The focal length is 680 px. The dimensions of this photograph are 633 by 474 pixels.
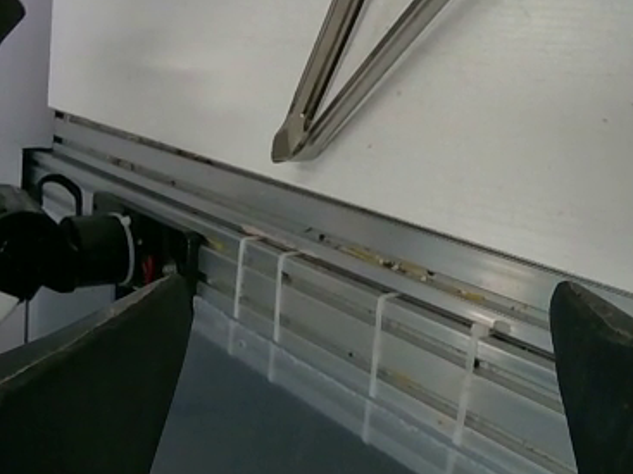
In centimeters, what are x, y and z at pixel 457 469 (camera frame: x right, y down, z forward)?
(7.6, 12.5, 36.0)

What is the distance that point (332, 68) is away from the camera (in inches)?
16.14

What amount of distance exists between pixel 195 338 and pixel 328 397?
173mm

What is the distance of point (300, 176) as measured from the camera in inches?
17.81

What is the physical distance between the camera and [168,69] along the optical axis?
23.21 inches

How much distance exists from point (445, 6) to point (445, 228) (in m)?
0.117

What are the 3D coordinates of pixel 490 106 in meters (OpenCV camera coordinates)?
(0.086, -0.065, 0.327)

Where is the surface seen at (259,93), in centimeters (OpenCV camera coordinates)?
(-3.9, -10.2, 48.4)

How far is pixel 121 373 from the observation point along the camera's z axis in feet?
0.382

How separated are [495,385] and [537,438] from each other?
3.3 centimetres

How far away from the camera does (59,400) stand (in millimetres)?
96

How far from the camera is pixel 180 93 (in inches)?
22.67

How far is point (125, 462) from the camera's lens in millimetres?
119

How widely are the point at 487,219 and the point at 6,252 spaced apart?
0.373 metres

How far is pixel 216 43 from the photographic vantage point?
524 mm

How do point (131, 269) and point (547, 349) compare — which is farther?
point (131, 269)

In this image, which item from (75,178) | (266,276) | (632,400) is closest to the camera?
(632,400)

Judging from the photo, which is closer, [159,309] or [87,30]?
[159,309]

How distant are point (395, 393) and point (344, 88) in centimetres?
18.0

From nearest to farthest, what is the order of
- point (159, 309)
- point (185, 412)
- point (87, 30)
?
point (159, 309) → point (185, 412) → point (87, 30)

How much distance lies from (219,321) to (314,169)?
0.170 m

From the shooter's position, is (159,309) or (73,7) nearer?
(159,309)

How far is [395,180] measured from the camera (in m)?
0.382
